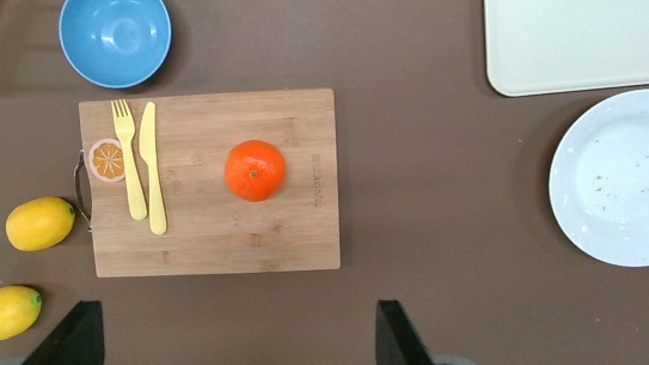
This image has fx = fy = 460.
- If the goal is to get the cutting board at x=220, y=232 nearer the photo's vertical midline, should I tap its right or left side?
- left
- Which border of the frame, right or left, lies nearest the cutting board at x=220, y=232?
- left
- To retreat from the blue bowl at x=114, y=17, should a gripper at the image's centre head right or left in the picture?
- right
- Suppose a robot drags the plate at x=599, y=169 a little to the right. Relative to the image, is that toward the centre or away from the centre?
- away from the centre
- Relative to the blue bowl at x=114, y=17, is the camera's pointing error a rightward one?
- yes
